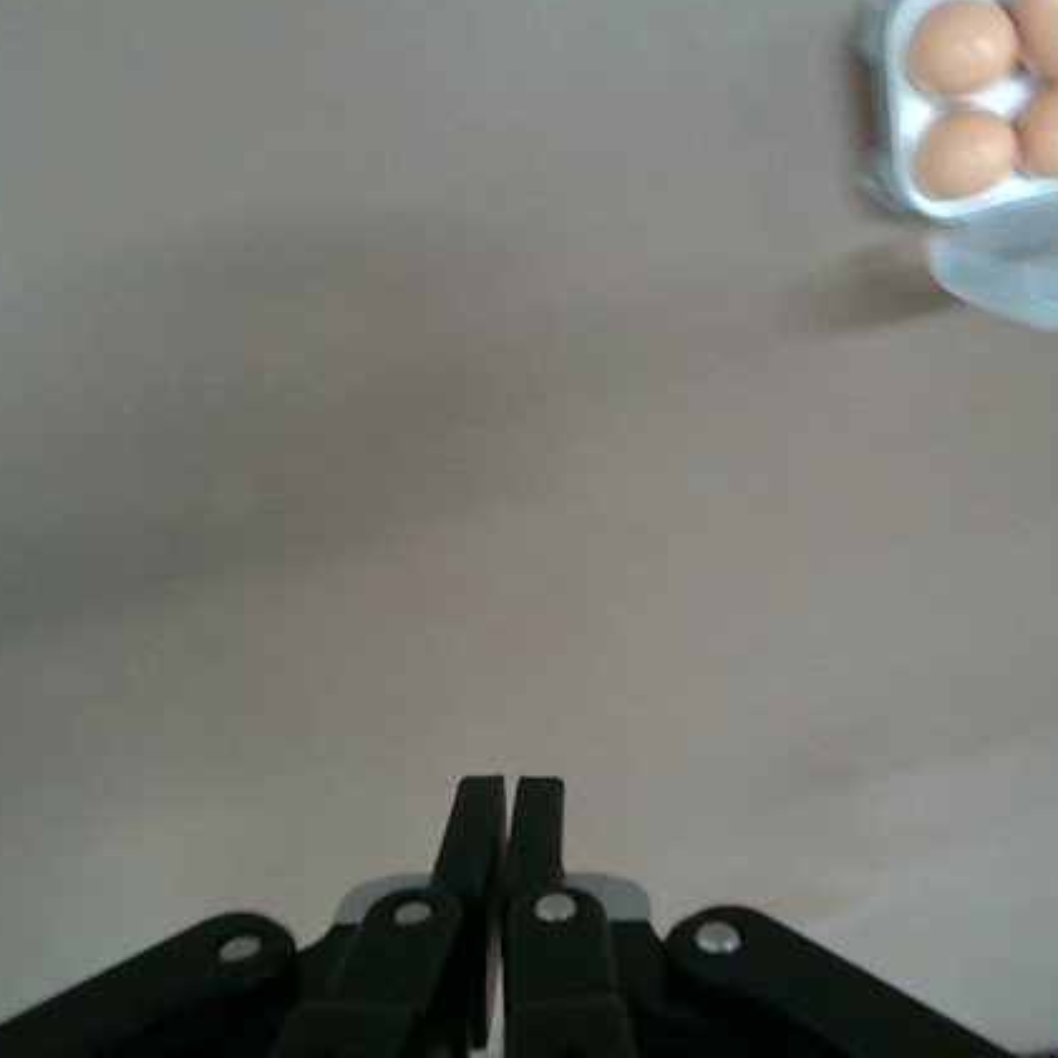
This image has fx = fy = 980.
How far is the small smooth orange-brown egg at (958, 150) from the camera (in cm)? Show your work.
Actual size ≈ 3.7 cm
Edges: (933, 124), (993, 185)
Size in pixels = √((993 − 933)² + (185 − 124)²) = 86 px
Depth = focal length × actual size / size in pixels = 980 × 3.7 / 86 = 42.2 cm
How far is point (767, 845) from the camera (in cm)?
62.6
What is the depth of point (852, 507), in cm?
53.6
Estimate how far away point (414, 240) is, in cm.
44.6
